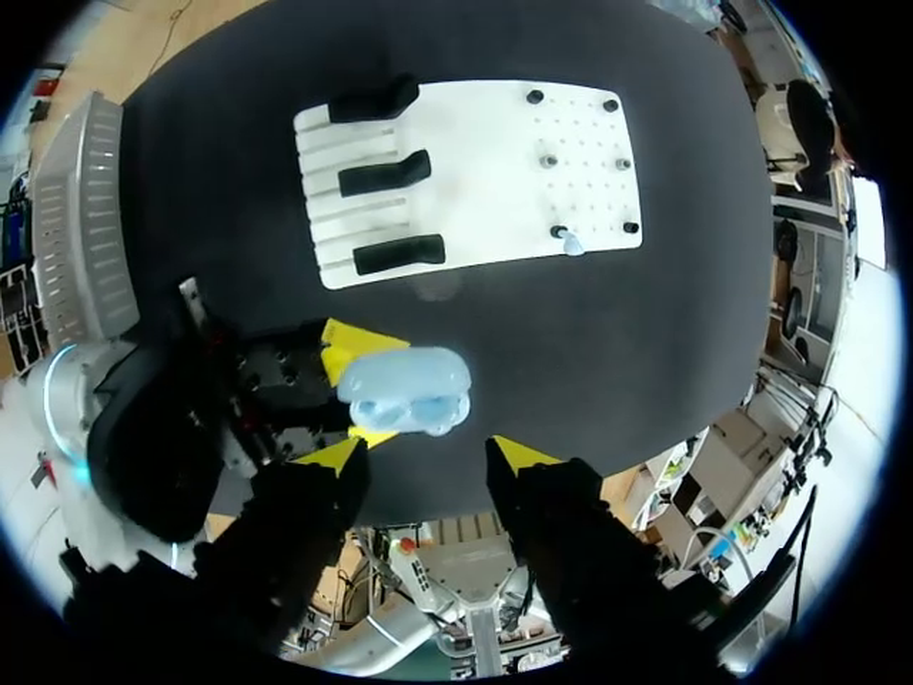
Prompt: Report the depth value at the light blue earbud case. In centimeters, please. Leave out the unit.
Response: 10.1

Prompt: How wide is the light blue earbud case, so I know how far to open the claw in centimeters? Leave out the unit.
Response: 4.7

